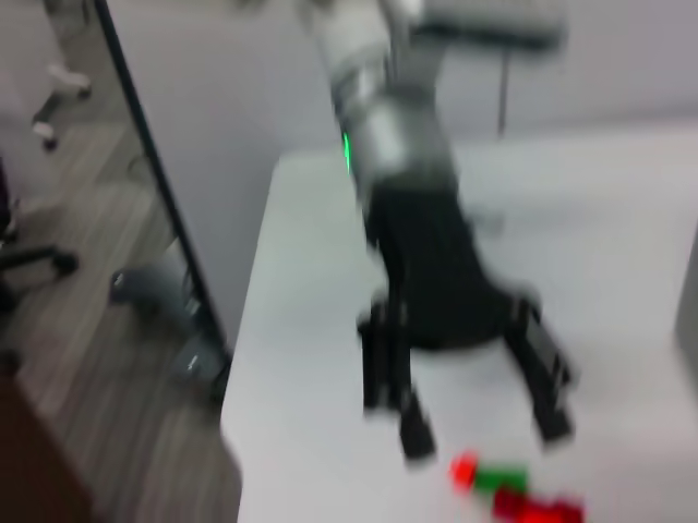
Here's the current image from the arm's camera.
Point (448, 415) closer than point (25, 239)?
(A) Yes
(B) No
Answer:
A
Is point (466, 67) less than 1.6 m out from the lens?
(A) Yes
(B) No
Answer:
A
At what distance from the camera does point (140, 148) appear?
(A) 1.29 m
(B) 2.40 m
Answer:
B
the depth at point (133, 499)?
(A) 2.54 m
(B) 1.28 m
(C) 10.05 m
(D) 5.05 m
Answer:
B
How far does point (149, 386) lie from the point of view of this shot?
(A) 0.73 m
(B) 1.49 m
(C) 1.05 m
(D) 2.13 m
Answer:
B
Tell me the distance from the camera to point (169, 294).
(A) 3.00 m
(B) 1.54 m
Answer:
B
